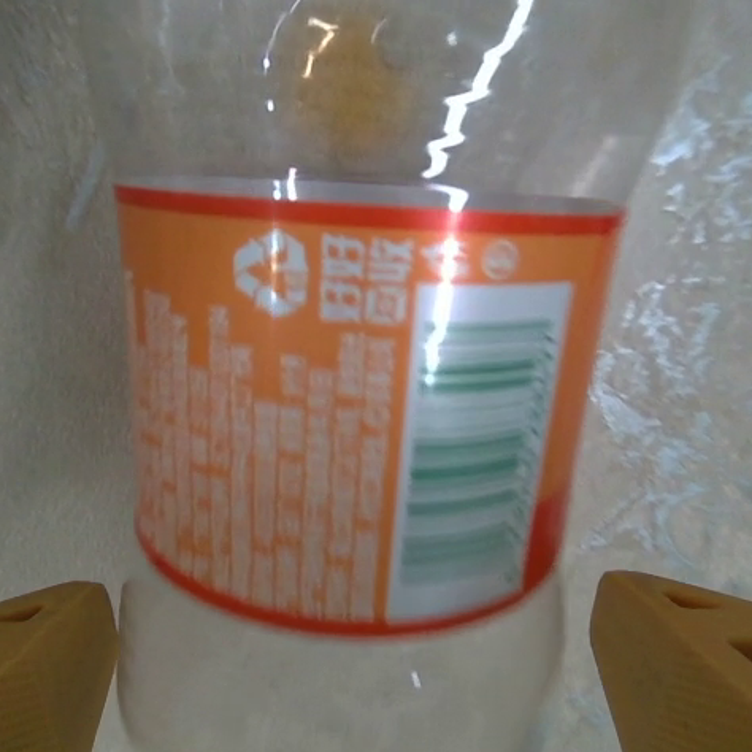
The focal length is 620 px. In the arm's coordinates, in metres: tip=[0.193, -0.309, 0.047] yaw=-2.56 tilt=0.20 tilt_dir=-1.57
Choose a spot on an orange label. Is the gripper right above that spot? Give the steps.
Orange label: pixel (360, 373)
Going straight down, the gripper lands at: (330, 504)
Error right in the picture ~ -0.002 m
Error up in the picture ~ 0.046 m
Picture right, in the arm's axes = (cos(yaw), sin(yaw)) = (cos(-2.56), sin(-2.56)) = (-0.836, -0.549)
Picture up, in the arm's axes = (-sin(yaw), cos(yaw)) = (0.549, -0.836)
Move = error right * picture right + error up * picture up = -0.002 * (-0.836, -0.549) + 0.046 * (0.549, -0.836) = (0.027, -0.037) m
New position = tip + move = (0.193, -0.309) + (0.027, -0.037) = (0.220, -0.346) m
Distance to move = sqrt(0.027**2 + (-0.037)**2) = 0.046 m
Lined up (within 0.02 m)? 0.046 >= 0.02, so no
